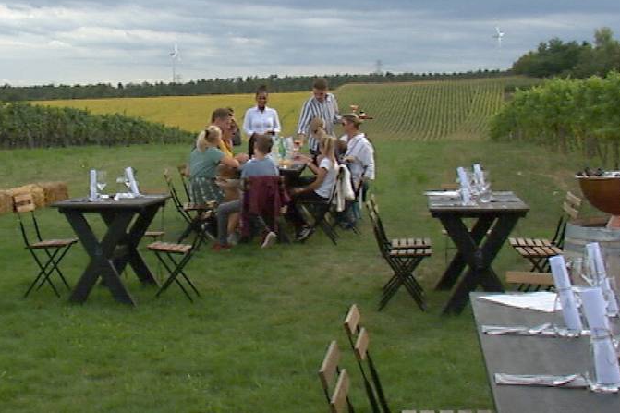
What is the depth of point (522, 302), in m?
4.320
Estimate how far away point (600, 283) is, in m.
3.654
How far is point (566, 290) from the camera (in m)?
3.623
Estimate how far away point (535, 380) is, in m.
3.061
